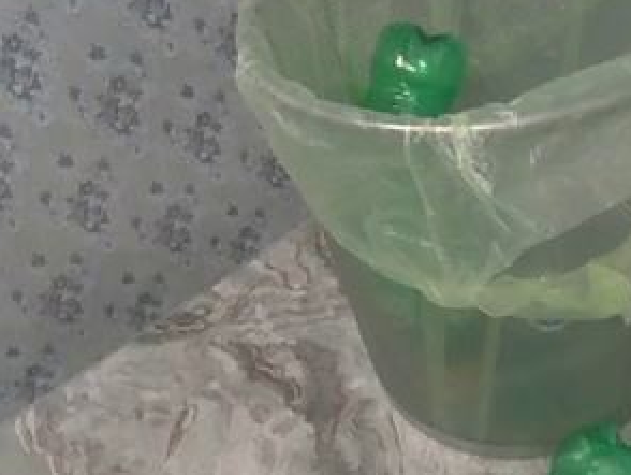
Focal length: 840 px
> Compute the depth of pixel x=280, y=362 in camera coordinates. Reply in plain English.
The depth is 65.5 cm.
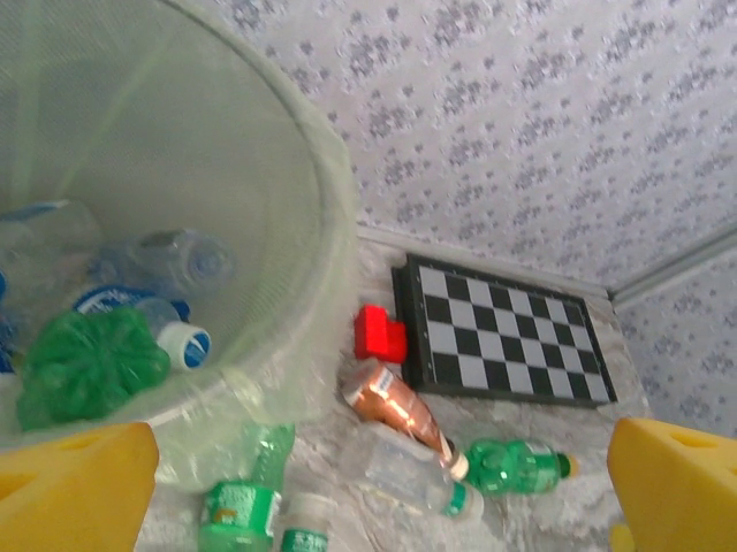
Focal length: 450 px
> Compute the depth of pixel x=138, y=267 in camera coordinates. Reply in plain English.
The depth is 32.9 cm.
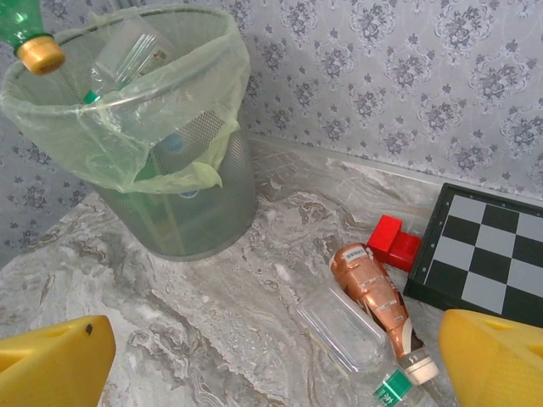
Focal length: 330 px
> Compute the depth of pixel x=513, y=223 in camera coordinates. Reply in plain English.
The depth is 42.6 cm.
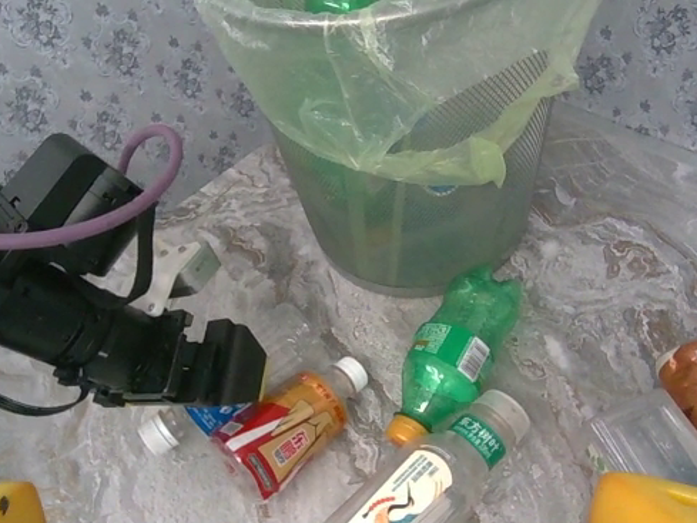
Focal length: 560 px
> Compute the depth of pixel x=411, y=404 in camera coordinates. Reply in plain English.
The depth is 41.2 cm.
